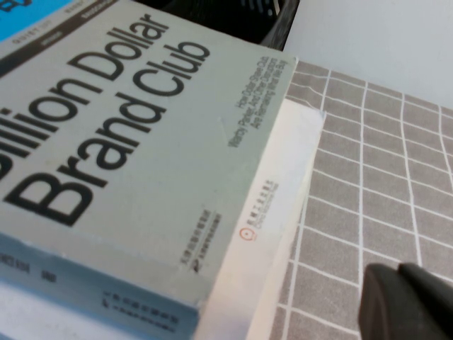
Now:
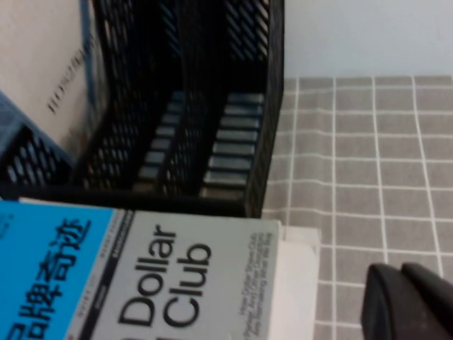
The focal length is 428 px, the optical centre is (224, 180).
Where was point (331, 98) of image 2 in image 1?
[324, 83]
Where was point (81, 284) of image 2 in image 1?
[29, 21]
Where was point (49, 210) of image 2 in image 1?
out of view
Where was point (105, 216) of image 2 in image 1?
out of view
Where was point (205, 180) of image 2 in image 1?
hidden
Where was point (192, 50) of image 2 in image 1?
out of view
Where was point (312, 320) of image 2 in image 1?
[310, 168]
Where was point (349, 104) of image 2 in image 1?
[340, 92]
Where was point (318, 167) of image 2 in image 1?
hidden
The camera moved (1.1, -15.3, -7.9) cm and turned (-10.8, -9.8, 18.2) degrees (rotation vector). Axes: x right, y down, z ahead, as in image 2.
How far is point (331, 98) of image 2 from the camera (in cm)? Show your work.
In image 1: (324, 83)
Lens distortion: small
Corrected for the turn = (324, 83) rotated by (10.8, 9.8, -18.2) degrees = (360, -56)
Disparity in y = -56 - 98 = -154 px
Pixels from centre = -56 - 180 = -236 px
Depth = (focal length * move down - pixels from centre * move ahead) / disparity = (428 * (-15.3) - (-236) * (-7.9)) / (-154) = (-6548.4 - 1864.4) / (-154) = -8412.8 / (-154) = 54.6 cm
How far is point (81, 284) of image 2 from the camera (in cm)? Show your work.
In image 1: (29, 21)
Lens distortion: small
Corrected for the turn = (29, 21) rotated by (10.8, 9.8, -18.2) degrees = (48, -1)
Disparity in y = -1 - 284 = -285 px
Pixels from centre = -1 - 180 = -181 px
Depth = (focal length * move down - pixels from centre * move ahead) / disparity = (428 * (-15.3) - (-181) * (-7.9)) / (-285) = (-6548.4 - 1429.9) / (-285) = -7978.3 / (-285) = 28.0 cm
